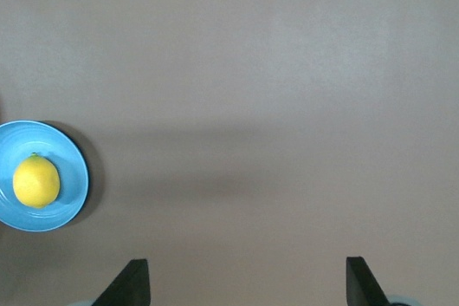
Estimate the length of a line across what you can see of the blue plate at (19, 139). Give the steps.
Real span: about 19.4 cm
Edge pixels: (40, 122), (40, 231)
Apparent span = 231 - 122 = 109 px
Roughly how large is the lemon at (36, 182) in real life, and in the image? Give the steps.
Real span: about 7.6 cm
Edge pixels: (19, 165), (53, 200)
Apparent span = sqrt((53 - 19)^2 + (200 - 165)^2) = 49 px
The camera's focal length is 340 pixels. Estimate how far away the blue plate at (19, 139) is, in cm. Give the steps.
Distance = focal length * real span / apparent span = 340 * 19.4 / 109 = 60.5 cm
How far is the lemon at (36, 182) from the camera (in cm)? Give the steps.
Distance = focal length * real span / apparent span = 340 * 7.6 / 49 = 52.7 cm
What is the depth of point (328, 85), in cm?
57.2
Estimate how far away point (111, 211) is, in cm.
60.7
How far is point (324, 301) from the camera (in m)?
0.630
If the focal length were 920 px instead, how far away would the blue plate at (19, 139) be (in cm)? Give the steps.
Distance = focal length * real span / apparent span = 920 * 19.4 / 109 = 163.7 cm
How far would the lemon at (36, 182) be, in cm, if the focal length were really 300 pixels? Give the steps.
Distance = focal length * real span / apparent span = 300 * 7.6 / 49 = 46.5 cm
